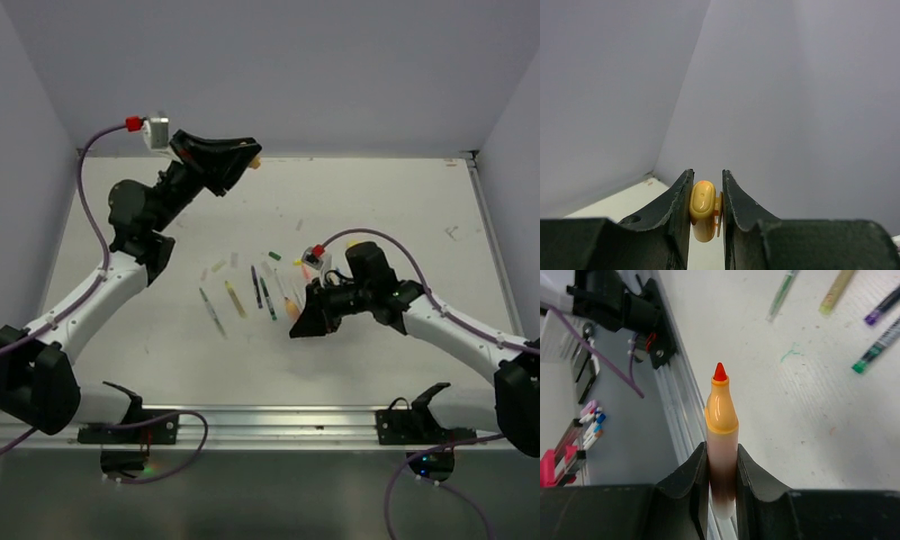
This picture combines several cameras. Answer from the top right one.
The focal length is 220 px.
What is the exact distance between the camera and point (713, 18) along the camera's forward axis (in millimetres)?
795

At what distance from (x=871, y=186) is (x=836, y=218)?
0.482ft

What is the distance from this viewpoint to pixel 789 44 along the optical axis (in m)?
0.70

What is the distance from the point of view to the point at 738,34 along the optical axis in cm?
76.3

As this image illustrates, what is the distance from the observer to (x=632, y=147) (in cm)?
77.1

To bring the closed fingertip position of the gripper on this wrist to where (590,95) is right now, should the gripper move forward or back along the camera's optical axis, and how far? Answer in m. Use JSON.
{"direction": "forward", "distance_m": 0.384}

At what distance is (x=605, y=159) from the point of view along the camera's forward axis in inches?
26.59

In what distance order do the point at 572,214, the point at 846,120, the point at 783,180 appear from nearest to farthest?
the point at 572,214, the point at 846,120, the point at 783,180

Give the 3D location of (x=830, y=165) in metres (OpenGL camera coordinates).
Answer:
(0.344, -0.092, -0.697)

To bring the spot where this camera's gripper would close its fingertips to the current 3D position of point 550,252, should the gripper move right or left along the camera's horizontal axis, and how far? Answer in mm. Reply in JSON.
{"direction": "left", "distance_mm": 16}

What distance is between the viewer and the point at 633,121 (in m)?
0.72

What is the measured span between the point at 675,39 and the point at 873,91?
0.62 metres

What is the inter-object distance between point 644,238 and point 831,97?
0.73 m

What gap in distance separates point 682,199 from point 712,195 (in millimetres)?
28

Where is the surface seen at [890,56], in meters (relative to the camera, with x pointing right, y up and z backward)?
(0.459, 0.221, -0.595)

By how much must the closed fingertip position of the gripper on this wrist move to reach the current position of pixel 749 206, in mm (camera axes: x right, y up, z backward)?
(18, -3, 63)

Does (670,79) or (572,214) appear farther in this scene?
(670,79)

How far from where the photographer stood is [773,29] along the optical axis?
71.6cm

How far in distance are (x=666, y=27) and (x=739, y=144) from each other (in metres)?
0.45

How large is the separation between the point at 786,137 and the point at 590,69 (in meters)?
0.60

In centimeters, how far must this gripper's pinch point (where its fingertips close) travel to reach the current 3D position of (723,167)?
70.8

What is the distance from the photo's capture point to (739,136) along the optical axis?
81.3cm

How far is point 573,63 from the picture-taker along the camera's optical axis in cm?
46.2

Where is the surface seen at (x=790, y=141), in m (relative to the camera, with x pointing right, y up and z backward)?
(0.226, -0.018, -0.739)

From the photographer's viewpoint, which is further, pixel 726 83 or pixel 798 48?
pixel 726 83

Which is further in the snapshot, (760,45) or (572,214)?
(760,45)

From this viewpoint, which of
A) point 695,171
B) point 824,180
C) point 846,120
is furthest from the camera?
point 695,171
